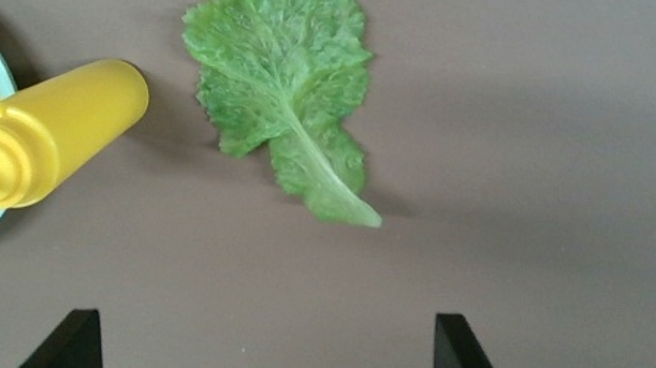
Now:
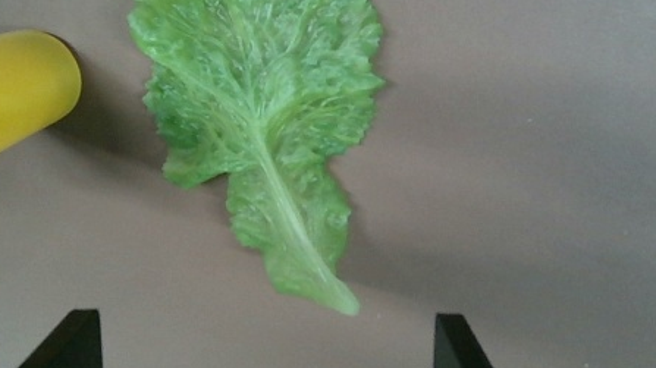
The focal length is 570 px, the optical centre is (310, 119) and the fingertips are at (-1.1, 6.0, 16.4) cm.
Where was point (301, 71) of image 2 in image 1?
[311, 55]
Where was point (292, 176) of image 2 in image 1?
[316, 135]
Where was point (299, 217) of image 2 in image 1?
[327, 162]
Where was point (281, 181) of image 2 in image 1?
[309, 137]
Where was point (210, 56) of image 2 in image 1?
[244, 55]
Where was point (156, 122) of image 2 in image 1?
[208, 113]
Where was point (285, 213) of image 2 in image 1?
[316, 160]
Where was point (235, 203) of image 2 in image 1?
[277, 161]
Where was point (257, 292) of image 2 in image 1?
[301, 233]
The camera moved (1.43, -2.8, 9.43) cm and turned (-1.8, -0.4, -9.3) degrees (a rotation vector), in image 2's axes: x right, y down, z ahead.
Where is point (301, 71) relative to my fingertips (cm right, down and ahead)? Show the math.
In image 1: (311, 55)
Lens distortion: small
Corrected for the turn = (311, 55) rotated by (1.8, 0.4, 9.3) degrees = (327, 38)
Shift in y = 38 - 71 = -33 px
Pixels from centre = 38 - 119 = -81 px
Depth = (focal length * move down - pixels from centre * move ahead) / shift = (570 * (-2.8) - (-81) * 9.43) / (-33) = (-1596 - (-763.83)) / (-33) = -832.17 / (-33) = 25.2 cm
Right of the camera = (x - centre x) * depth / focal length = (301 - 310) * 25.2 / 570 = -0.4 cm
Down from the camera = (y - centre y) * depth / focal length = (71 - 119) * 25.2 / 570 = -2.1 cm
From the fingertips = (right, down, depth) - fingertips = (-0.4, -2.1, 25.2) - (-1.1, 6.0, 16.4) = (0.7, -8.1, 8.8) cm
Would closing now pinch that exact spot? no
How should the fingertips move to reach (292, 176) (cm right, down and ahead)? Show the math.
In image 1: (316, 135)
Lens distortion: small
Corrected for the turn = (316, 135) rotated by (1.8, 0.4, 9.3) degrees = (319, 118)
Shift in y = 118 - 176 = -58 px
Pixels from centre = 118 - 119 = -1 px
Depth = (focal length * move down - pixels from centre * move ahead) / shift = (570 * (-2.8) - (-1) * 9.43) / (-58) = (-1596 - (-9.43)) / (-58) = -1586.57 / (-58) = 27.4 cm
Right of the camera = (x - centre x) * depth / focal length = (292 - 310) * 27.4 / 570 = -0.9 cm
Down from the camera = (y - centre y) * depth / focal length = (176 - 119) * 27.4 / 570 = 2.7 cm
From the fingertips = (right, down, depth) - fingertips = (-0.9, 2.7, 27.4) - (-1.1, 6.0, 16.4) = (0.2, -3.3, 11.0) cm
Would closing now pinch that exact spot? no
